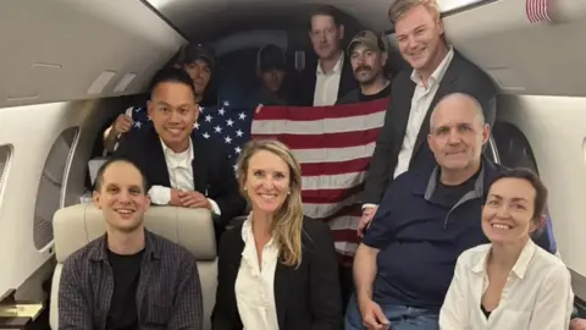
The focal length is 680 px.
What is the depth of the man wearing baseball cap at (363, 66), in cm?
297.1
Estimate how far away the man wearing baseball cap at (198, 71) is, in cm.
326.0
